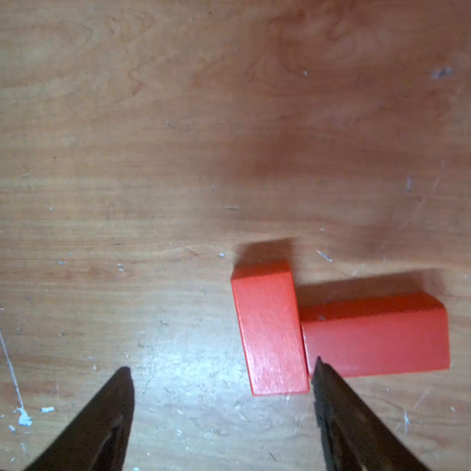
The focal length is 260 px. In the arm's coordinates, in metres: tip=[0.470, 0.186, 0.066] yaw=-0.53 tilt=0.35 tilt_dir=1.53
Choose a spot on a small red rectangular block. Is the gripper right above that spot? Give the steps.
Small red rectangular block: pixel (261, 285)
Where the gripper would land: (239, 329)
Offset right in the picture ≈ 0.011 m
Offset up in the picture ≈ 0.021 m
Picture right, in the arm's axes = (cos(yaw), sin(yaw)) = (cos(-0.53), sin(-0.53)) = (0.863, -0.506)
Picture up, in the arm's axes = (-sin(yaw), cos(yaw)) = (0.506, 0.863)
Move = offset right × picture right + offset up × picture up = 0.011 × (0.863, -0.506) + 0.021 × (0.506, 0.863) = (0.020, 0.013) m
New position = tip + move = (0.470, 0.186) + (0.020, 0.013) = (0.490, 0.199) m
Length of the move = √(0.020² + 0.013²) = 0.024 m
Lined up (within 0.02 m)? 0.024 ≥ 0.02, so no
